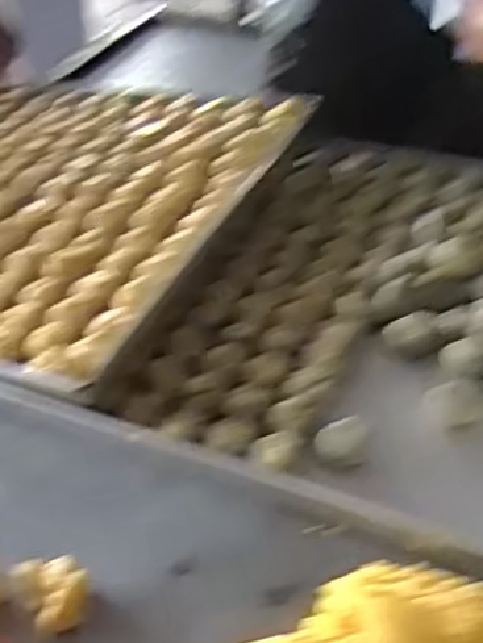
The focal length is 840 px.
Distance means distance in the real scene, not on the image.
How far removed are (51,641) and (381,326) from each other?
0.399 metres

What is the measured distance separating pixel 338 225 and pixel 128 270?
235 millimetres

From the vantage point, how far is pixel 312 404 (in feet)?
2.194

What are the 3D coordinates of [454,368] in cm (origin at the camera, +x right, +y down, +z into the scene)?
(17.3, 4.1, 72.4)

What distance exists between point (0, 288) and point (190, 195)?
0.672 feet

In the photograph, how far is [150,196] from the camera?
0.838m

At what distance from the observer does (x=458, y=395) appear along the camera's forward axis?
0.685 meters

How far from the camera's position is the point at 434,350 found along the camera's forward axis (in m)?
0.739

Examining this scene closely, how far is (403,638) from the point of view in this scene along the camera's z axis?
461mm

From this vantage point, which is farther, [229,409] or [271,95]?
[271,95]

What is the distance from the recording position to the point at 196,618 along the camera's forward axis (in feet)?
1.783

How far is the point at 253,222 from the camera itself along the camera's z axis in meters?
0.829

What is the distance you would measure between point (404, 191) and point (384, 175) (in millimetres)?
30

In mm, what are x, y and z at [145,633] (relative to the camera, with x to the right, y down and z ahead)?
(-61, 201, 523)

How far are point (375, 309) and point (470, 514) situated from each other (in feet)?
0.675

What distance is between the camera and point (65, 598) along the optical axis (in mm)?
527

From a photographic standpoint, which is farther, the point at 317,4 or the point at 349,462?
the point at 317,4

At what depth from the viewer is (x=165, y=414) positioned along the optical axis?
673 millimetres

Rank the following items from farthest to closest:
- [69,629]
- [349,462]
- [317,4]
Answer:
[317,4]
[349,462]
[69,629]

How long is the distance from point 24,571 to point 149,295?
263 millimetres

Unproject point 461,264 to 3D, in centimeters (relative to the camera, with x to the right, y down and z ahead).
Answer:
(19.3, -4.8, 79.4)

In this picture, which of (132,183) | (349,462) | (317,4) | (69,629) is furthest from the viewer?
(317,4)

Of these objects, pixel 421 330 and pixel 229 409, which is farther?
pixel 421 330
